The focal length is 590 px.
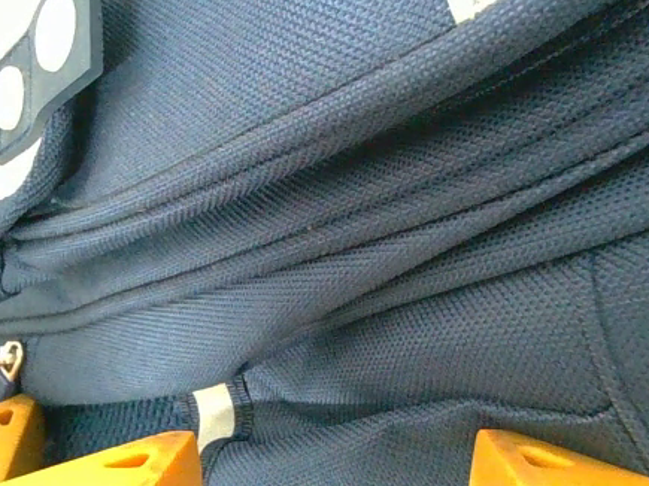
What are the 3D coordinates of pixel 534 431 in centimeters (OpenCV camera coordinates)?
(3.2, 2.9, 8.8)

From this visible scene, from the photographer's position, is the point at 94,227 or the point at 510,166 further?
the point at 94,227

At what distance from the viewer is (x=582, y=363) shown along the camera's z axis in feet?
0.26

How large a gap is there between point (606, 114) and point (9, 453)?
0.15 metres

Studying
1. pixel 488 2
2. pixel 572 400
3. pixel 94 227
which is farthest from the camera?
pixel 94 227

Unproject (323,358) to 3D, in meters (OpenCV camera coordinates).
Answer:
(0.000, 0.021, 0.108)

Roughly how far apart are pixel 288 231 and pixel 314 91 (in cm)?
2.3

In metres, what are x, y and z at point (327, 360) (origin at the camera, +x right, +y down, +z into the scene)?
(0.001, 0.021, 0.107)

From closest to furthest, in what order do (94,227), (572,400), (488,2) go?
(488,2) < (572,400) < (94,227)

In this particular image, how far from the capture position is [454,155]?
76mm

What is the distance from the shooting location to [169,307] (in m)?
0.12

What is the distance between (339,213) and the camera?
0.09m

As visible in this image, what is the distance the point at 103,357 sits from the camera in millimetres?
132

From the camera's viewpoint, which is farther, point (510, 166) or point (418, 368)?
point (418, 368)

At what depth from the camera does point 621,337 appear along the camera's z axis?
0.252 ft

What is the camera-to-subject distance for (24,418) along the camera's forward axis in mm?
158

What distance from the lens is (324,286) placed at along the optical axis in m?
0.09

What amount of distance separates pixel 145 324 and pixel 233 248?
37mm

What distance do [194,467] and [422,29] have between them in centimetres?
7.2

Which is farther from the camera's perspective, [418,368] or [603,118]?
[418,368]

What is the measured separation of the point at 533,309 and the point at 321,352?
0.136 ft

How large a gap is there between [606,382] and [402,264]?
0.106 ft

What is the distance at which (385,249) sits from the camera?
0.284 feet
